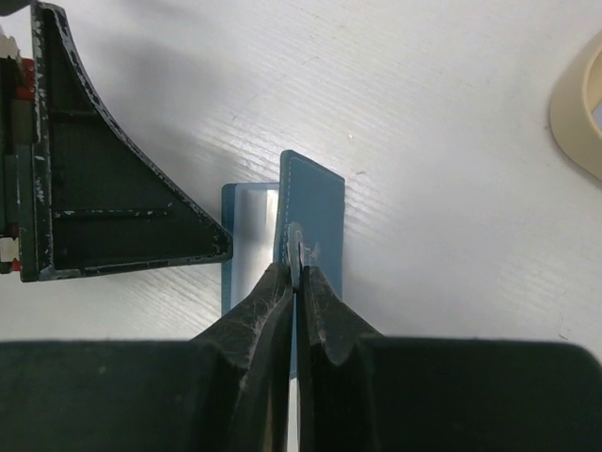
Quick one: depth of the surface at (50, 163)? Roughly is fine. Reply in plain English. Measured from the camera, the surface at (50, 163) is 15 centimetres away.
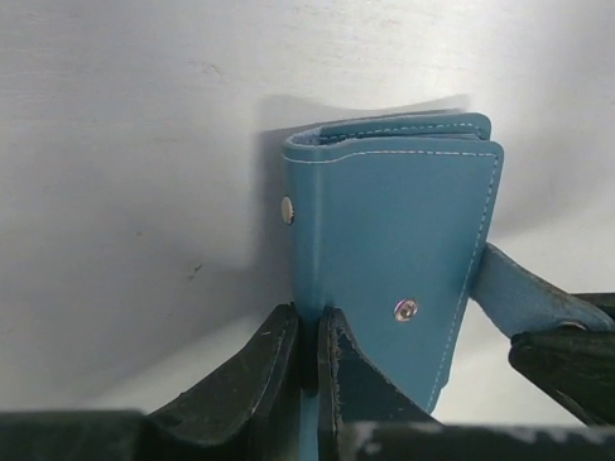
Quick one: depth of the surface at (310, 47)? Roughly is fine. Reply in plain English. Measured from the camera, the surface at (310, 47) is 14 centimetres away.
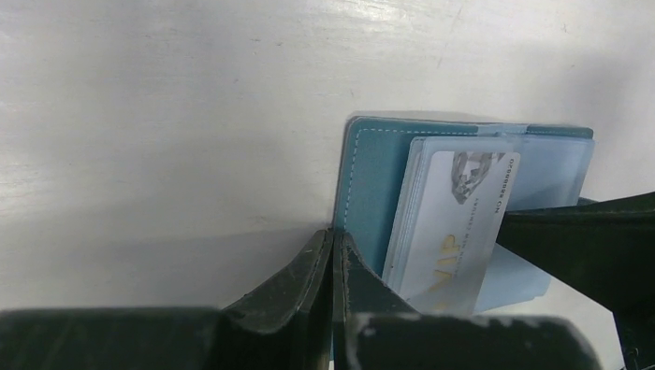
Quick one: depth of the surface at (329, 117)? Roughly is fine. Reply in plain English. Measured from the camera, the surface at (329, 117) is 14 centimetres away.
